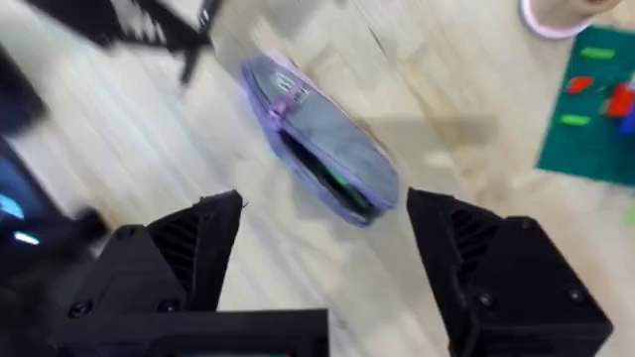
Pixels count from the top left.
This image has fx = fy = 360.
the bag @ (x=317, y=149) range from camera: 342 mm.
